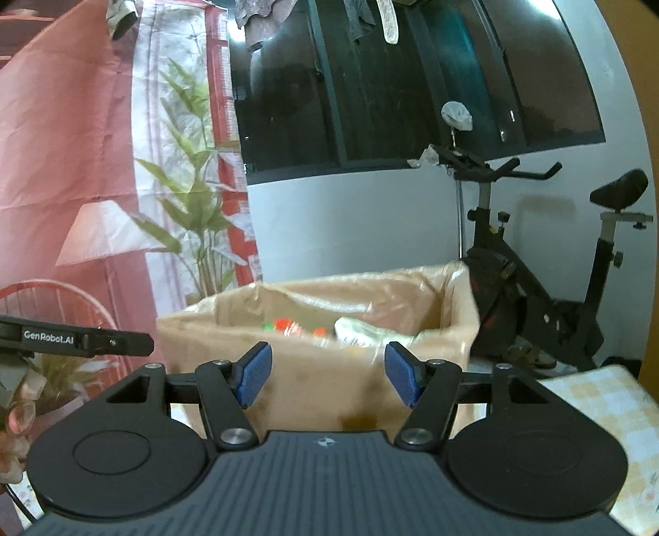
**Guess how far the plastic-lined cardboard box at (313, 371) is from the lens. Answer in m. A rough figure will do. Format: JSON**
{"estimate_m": 0.2}

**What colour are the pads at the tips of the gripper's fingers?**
Blue

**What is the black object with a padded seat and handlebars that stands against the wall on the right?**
It is a stationary exercise bike.

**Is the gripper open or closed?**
Open

